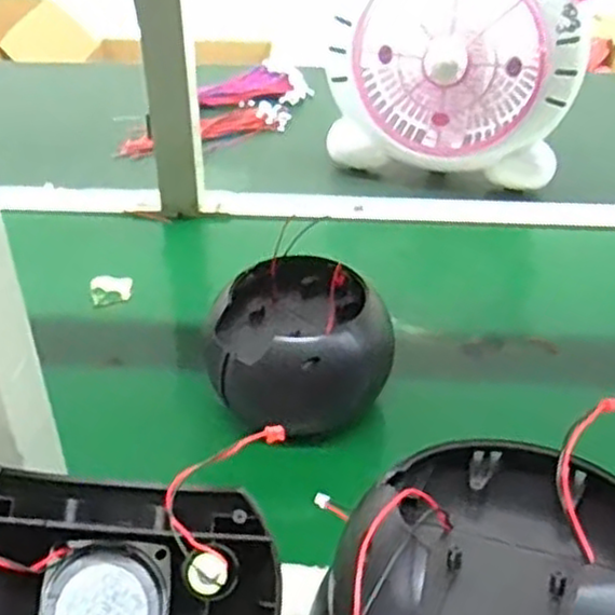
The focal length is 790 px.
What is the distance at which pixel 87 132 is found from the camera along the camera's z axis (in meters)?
1.100

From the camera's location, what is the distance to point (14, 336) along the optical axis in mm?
356

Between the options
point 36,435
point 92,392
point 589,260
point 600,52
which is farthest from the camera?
point 600,52

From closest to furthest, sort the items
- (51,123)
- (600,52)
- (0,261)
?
(0,261) < (51,123) < (600,52)

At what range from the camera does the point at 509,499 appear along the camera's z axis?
0.338 metres

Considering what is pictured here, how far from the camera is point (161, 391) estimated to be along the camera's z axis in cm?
63.0

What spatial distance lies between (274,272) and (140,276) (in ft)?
0.947

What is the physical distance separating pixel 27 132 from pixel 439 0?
0.583m

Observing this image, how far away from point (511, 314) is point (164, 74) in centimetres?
48.1

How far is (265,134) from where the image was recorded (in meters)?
0.970

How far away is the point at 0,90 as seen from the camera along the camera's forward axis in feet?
3.601

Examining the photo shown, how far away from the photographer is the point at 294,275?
573mm

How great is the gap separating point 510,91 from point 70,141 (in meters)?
0.580

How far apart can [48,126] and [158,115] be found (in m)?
0.402

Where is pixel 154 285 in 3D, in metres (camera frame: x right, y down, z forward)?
(-0.159, -0.023, 0.824)

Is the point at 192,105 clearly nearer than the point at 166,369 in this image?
No

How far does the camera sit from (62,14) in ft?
7.879

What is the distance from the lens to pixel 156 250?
2.677 feet

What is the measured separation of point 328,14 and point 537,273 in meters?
0.370

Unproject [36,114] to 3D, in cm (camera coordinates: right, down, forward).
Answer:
(-37.7, -26.7, 109.2)

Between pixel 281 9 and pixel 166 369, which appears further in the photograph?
pixel 281 9

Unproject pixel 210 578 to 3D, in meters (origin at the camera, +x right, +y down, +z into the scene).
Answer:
(-0.037, 0.104, 0.304)

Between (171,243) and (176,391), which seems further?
(171,243)
